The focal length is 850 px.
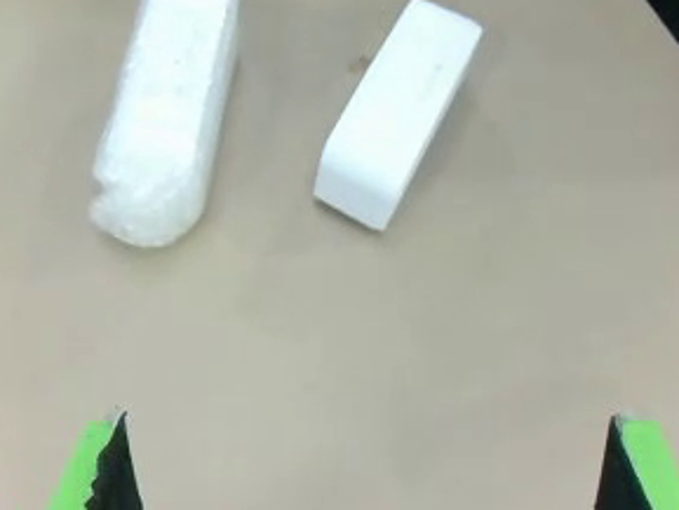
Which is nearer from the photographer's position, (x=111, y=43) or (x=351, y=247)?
(x=351, y=247)

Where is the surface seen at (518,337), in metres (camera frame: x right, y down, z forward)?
(0.106, 0.050, 0.500)

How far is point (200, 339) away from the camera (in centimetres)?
47.9

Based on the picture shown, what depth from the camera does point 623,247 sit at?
531 mm

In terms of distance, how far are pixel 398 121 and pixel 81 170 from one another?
0.198 m

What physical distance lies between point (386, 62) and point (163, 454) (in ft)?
0.827

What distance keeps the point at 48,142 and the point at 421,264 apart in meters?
0.244

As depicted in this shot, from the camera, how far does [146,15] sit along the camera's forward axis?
0.468m

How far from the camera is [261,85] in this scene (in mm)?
545

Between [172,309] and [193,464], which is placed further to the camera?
[172,309]

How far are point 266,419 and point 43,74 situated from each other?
0.269 meters

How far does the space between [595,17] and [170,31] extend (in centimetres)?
32.2

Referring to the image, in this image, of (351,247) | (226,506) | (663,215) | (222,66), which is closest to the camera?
(226,506)

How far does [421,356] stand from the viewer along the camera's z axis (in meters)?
0.489

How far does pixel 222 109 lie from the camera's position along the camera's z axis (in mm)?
489

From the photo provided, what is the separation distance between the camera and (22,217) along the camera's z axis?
49.3 centimetres

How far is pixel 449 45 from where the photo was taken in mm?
488

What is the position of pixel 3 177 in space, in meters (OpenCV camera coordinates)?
(-0.208, -0.046, 0.501)

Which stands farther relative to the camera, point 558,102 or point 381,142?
point 558,102

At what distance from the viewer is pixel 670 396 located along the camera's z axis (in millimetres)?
496

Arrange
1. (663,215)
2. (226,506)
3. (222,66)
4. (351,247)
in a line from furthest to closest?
(663,215) > (351,247) > (222,66) > (226,506)

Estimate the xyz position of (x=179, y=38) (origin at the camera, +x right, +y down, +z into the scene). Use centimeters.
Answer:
(-8.9, -12.0, 46.2)

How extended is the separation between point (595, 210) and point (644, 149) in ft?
0.215
